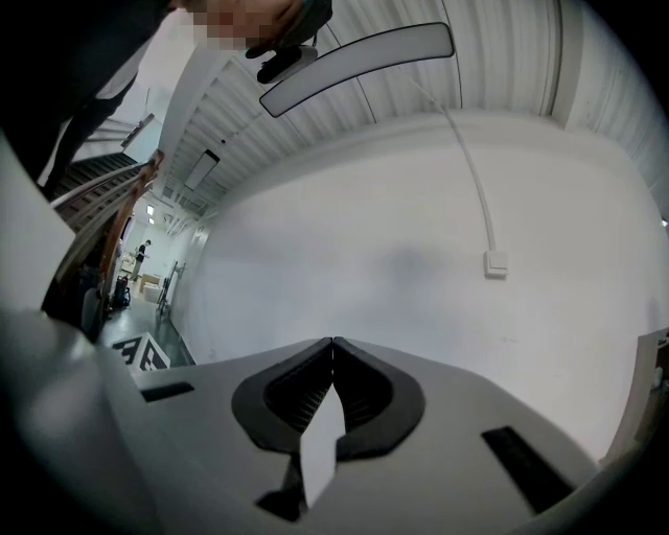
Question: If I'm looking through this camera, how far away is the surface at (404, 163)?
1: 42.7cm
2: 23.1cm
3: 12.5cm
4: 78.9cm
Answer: 4

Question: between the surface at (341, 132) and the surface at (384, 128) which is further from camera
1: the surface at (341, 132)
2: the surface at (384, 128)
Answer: 1

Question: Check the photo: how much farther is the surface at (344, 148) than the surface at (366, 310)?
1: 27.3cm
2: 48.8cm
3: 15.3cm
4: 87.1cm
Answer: 2

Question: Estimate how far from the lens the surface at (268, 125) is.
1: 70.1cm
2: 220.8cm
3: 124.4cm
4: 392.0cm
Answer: 3

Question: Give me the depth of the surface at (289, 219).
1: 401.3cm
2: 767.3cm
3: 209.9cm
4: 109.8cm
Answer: 4

